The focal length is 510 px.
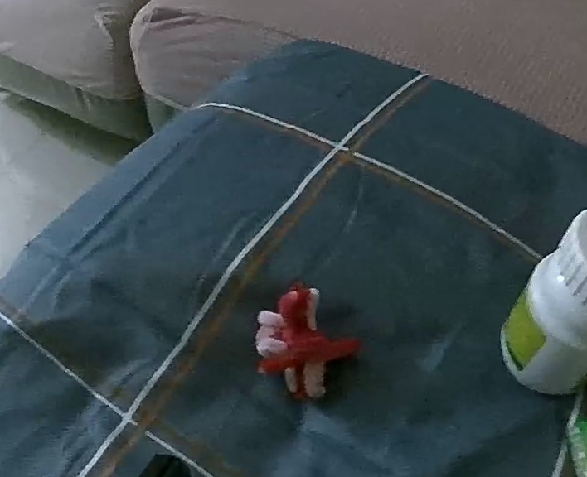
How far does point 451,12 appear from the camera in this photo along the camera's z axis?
501 millimetres

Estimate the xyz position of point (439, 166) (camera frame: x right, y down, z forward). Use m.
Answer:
(0.094, -0.049, 0.323)

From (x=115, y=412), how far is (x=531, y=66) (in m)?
0.46

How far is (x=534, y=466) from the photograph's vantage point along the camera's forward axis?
0.659 feet

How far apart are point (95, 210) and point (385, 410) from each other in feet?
0.68

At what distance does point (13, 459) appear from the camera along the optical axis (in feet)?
0.67

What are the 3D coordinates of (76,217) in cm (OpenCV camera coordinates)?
(-13.8, -1.7, 30.2)

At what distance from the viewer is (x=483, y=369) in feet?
0.78

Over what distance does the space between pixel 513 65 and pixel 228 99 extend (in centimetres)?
27.1

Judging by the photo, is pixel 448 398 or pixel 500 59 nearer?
pixel 448 398

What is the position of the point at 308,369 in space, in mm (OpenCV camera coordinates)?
(6, 60, 228)

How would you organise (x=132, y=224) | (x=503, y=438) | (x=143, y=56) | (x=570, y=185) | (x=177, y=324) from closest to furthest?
1. (x=503, y=438)
2. (x=177, y=324)
3. (x=132, y=224)
4. (x=570, y=185)
5. (x=143, y=56)

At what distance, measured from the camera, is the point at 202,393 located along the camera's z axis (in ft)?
0.76

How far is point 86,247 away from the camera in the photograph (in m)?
0.28

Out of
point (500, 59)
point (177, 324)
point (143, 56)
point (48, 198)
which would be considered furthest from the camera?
point (48, 198)

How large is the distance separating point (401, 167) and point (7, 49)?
88.8 centimetres

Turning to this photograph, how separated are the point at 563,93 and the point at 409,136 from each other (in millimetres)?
191

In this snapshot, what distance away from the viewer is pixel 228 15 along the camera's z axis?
1.806 ft

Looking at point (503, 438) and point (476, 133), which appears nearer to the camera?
point (503, 438)

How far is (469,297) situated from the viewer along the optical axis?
0.26m

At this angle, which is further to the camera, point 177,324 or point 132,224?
point 132,224

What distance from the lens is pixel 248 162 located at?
319 mm

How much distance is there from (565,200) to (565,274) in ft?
0.51
